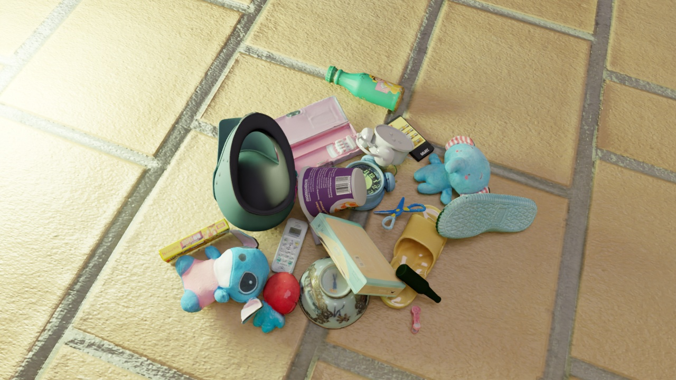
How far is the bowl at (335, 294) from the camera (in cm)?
102.0
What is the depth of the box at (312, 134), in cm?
121.5
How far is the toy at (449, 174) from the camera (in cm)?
116.3
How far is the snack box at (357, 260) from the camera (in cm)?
101.3
